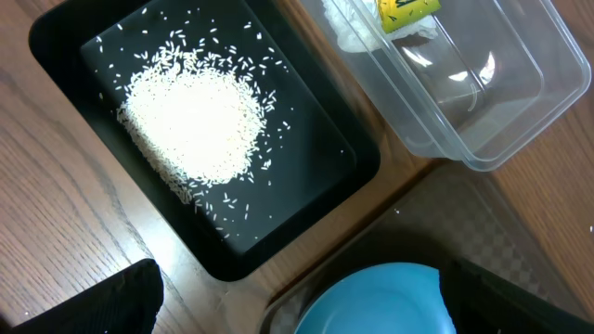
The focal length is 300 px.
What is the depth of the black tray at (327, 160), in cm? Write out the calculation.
Real size ≈ 20.4 cm
Opposite edges: (122, 164), (290, 30)
Size in pixels = √((290 - 122)² + (164 - 30)²) = 215 px
Distance from the camera = focal length · real size / size in pixels = 300 · 20.4 / 215 = 28.5 cm
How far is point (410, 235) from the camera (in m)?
0.320
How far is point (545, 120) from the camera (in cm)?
23.8
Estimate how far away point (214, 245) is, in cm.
29.1
